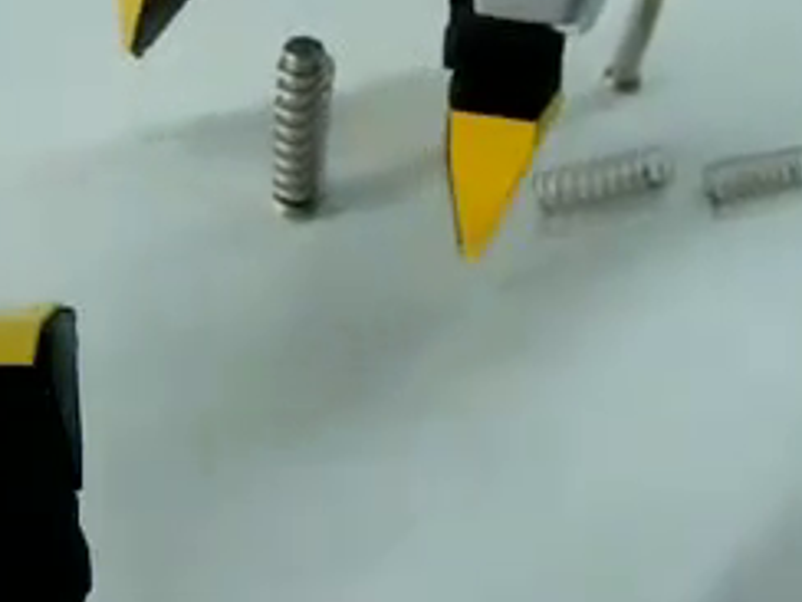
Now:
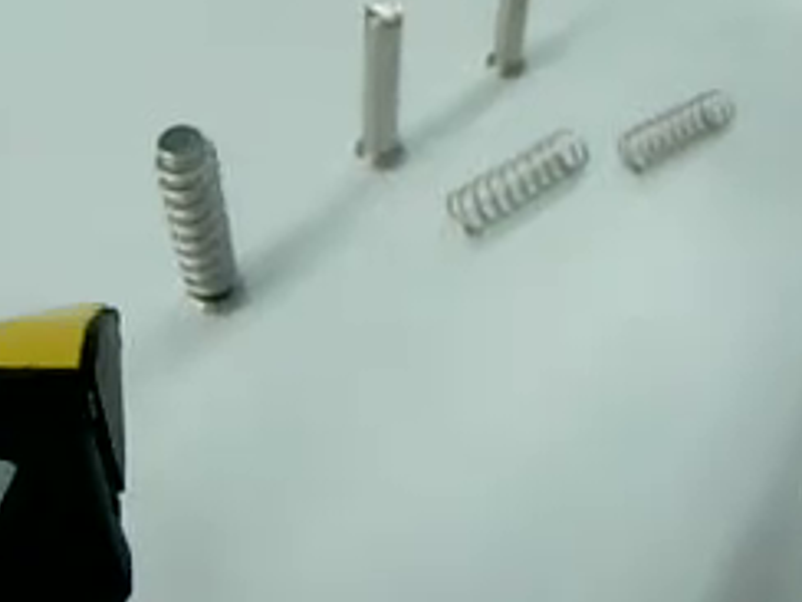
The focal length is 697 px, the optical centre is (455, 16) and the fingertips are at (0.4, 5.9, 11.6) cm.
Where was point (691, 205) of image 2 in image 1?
[762, 249]
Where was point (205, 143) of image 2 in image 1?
[326, 57]
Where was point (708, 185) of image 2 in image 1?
[782, 235]
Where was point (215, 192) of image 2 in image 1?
[323, 104]
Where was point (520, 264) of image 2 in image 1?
[585, 254]
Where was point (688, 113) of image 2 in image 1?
[777, 162]
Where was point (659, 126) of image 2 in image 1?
[746, 166]
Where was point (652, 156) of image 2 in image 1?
[733, 193]
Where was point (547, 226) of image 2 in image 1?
[621, 230]
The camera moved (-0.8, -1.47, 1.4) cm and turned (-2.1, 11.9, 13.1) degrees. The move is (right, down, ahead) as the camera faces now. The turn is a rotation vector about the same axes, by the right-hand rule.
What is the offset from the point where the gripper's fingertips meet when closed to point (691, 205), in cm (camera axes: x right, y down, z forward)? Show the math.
Same point in image 1: (762, 249)
Lens distortion: too large to triangulate
Depth by eye ≈ 22.9 cm
Right of the camera ≈ 8.3 cm
Down from the camera ≈ 6.6 cm
From the fingertips = (right, down, depth) - fingertips = (8.3, 6.6, 22.9) - (0.4, 5.9, 11.6) = (7.9, 0.7, 11.3) cm
If I closed now, would that point be between the fingertips? no
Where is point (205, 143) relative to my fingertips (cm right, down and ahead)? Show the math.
Same point in image 1: (326, 57)
Lens distortion: too large to triangulate
Depth by eye ≈ 15.6 cm
Right of the camera ≈ -5.9 cm
Down from the camera ≈ 3.0 cm
From the fingertips = (right, down, depth) - fingertips = (-5.9, 3.0, 15.6) - (0.4, 5.9, 11.6) = (-6.3, -2.9, 4.0) cm
If I closed now, would that point be between the fingertips? no
